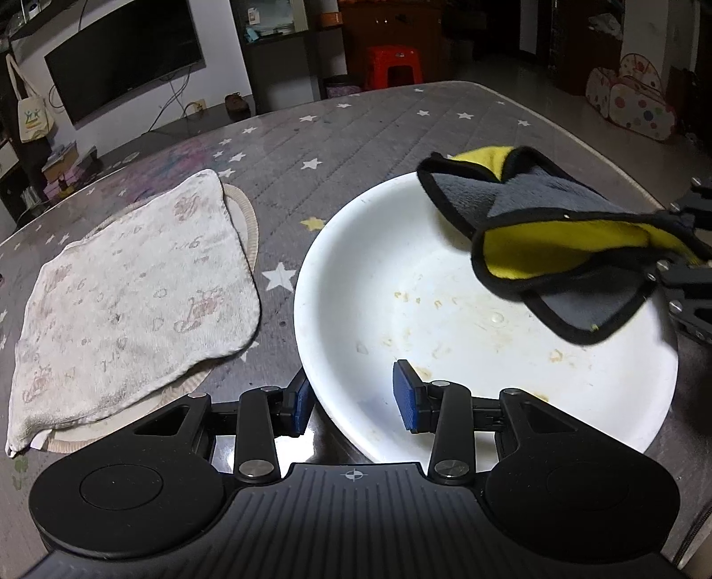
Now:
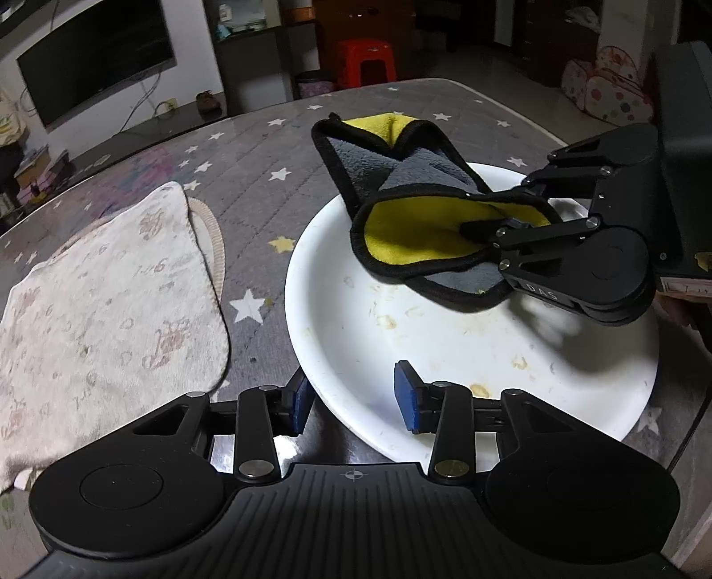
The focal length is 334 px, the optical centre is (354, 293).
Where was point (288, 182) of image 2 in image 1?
[319, 171]
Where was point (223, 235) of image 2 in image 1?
[257, 215]
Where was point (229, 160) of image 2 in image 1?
[263, 151]
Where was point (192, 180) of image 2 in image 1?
[226, 168]
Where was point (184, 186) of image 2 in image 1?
[218, 173]
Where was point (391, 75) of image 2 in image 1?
[418, 79]
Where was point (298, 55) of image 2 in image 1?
[326, 59]
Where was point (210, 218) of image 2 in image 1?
[245, 201]
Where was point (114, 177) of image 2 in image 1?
[148, 166]
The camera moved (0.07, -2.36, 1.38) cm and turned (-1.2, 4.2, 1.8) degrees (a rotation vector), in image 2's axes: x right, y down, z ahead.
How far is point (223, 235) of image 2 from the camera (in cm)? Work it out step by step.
Same point in image 1: (257, 215)
Lens distortion: too large to triangulate
Depth by eye ≈ 26.6 cm
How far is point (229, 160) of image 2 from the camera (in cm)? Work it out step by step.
Same point in image 1: (263, 151)
Lens distortion: too large to triangulate
Depth by eye ≈ 35.2 cm
